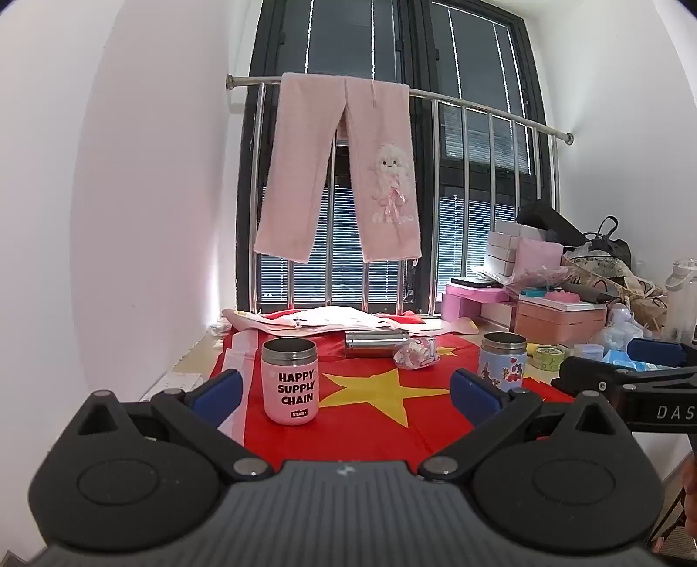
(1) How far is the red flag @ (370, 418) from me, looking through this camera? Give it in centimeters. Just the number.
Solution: 45
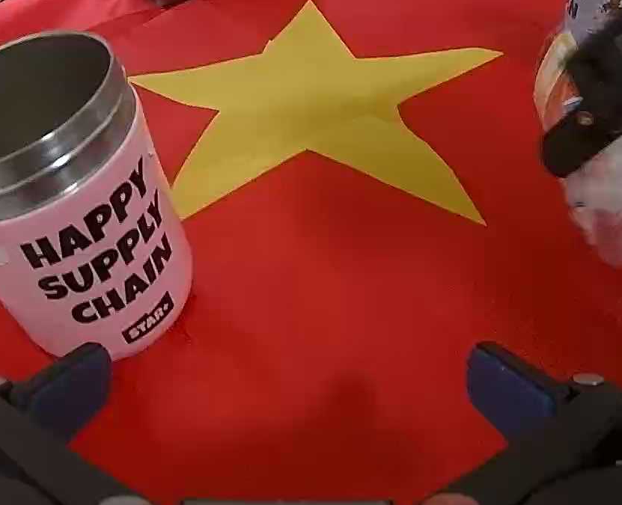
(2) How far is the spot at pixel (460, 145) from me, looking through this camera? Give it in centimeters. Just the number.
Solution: 28
